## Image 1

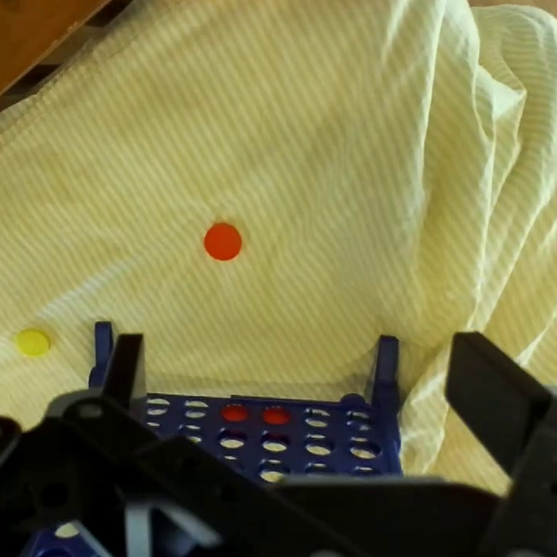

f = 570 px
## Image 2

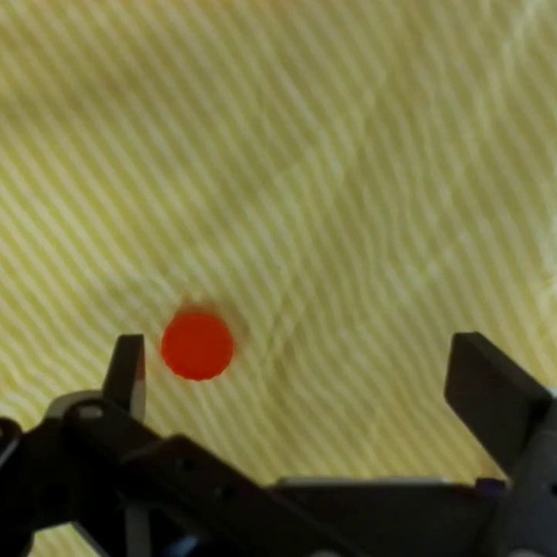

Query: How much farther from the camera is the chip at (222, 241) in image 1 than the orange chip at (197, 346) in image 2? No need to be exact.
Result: 9 inches
